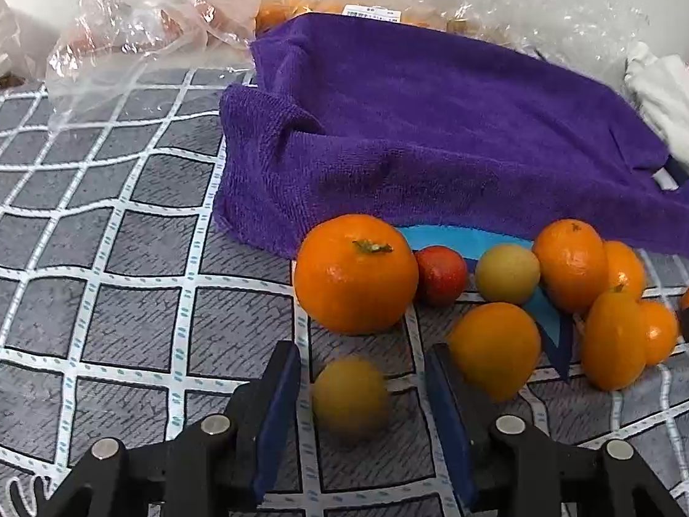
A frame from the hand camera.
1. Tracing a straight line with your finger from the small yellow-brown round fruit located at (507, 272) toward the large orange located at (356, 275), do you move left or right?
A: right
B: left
B
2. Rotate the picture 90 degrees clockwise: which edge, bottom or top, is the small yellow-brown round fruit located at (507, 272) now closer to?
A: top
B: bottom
B
